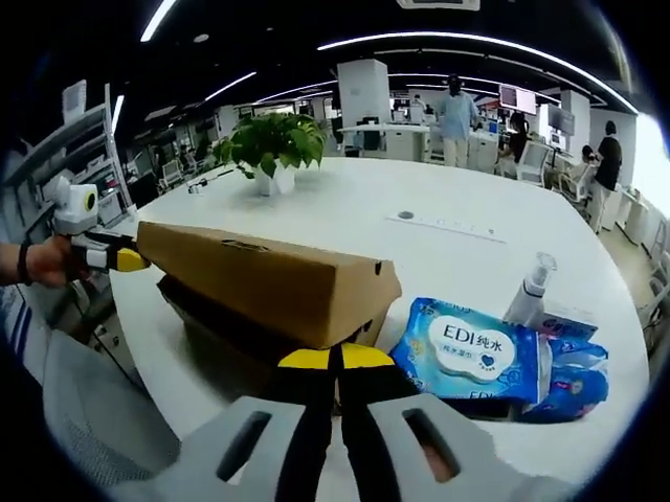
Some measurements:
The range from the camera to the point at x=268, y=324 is 103 mm.
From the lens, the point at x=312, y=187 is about 744 mm away.
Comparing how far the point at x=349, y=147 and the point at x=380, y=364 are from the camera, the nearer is the point at x=380, y=364.
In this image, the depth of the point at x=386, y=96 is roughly 4494 mm.
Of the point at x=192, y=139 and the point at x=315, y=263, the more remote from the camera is the point at x=192, y=139.
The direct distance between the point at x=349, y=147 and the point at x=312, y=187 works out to 4157 mm.
